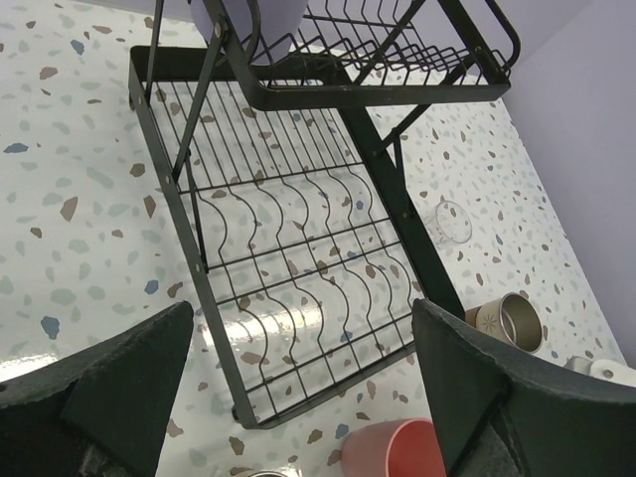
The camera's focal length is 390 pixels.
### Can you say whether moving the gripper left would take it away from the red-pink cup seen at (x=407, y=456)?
Yes

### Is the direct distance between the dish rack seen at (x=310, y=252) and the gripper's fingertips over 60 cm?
No

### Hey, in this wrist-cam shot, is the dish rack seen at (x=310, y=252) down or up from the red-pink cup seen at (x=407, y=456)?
Up

